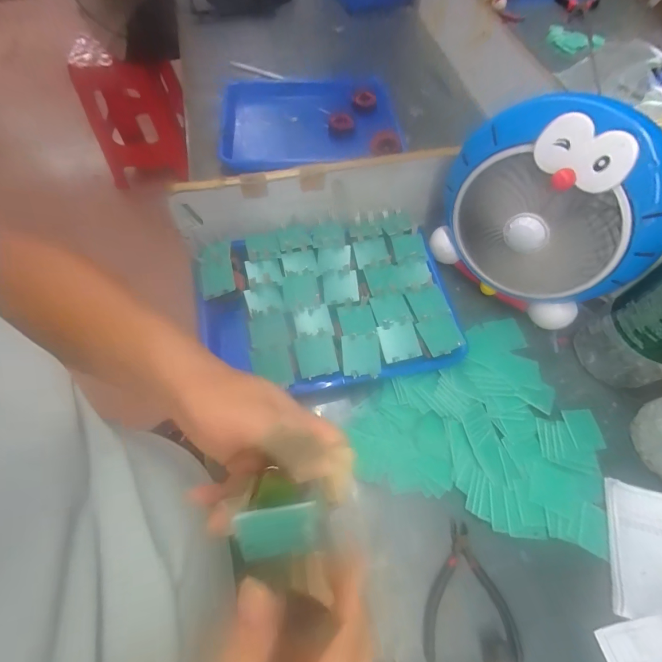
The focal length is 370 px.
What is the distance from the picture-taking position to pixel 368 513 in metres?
0.40

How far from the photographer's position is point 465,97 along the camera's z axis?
89.2cm

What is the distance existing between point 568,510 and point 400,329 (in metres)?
0.26

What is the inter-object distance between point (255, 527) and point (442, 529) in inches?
10.21

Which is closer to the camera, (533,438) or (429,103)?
(533,438)

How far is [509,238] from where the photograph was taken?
443 mm

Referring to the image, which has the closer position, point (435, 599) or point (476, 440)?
point (435, 599)

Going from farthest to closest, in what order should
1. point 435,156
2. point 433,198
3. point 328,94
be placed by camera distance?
1. point 328,94
2. point 433,198
3. point 435,156

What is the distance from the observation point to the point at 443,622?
14.04 inches

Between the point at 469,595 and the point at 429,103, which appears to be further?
the point at 429,103

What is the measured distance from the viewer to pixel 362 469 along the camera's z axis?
42.0cm

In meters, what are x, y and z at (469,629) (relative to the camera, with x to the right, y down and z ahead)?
(0.133, 0.286, 0.352)

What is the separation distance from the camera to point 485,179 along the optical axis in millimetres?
429

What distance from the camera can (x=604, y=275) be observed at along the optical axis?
0.41 metres

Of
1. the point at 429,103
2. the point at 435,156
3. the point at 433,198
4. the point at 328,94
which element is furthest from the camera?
the point at 429,103

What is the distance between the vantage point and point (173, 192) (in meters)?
0.47

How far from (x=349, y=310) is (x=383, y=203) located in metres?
0.19

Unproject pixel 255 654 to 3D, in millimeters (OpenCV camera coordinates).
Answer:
(-39, 168, 191)

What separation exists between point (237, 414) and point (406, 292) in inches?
12.77

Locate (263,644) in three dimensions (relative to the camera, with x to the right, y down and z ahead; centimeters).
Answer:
(-3.5, 16.3, 19.1)

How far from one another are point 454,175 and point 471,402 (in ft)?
0.93

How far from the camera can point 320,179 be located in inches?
19.48

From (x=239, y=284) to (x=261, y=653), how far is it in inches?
15.43
